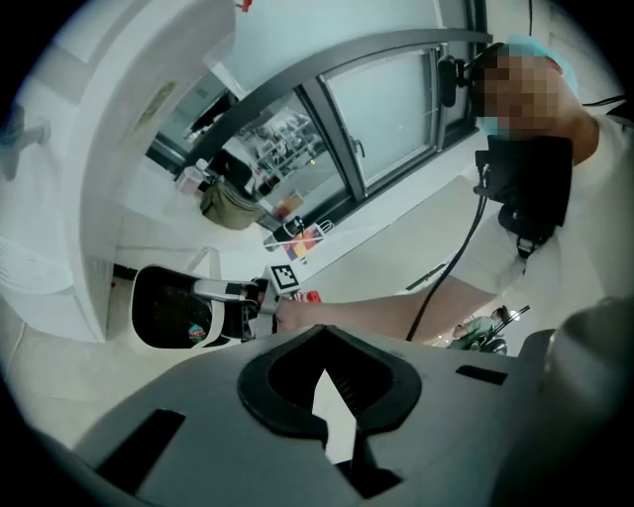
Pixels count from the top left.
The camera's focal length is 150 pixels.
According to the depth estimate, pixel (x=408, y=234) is 92.0 centimeters from the camera.
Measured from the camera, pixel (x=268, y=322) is 22.8 centimeters away.
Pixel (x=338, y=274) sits 104.6 centimeters from the camera.
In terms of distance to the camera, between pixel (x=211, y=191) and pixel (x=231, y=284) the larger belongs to pixel (x=211, y=191).
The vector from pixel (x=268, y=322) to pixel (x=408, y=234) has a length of 100.2 centimeters.
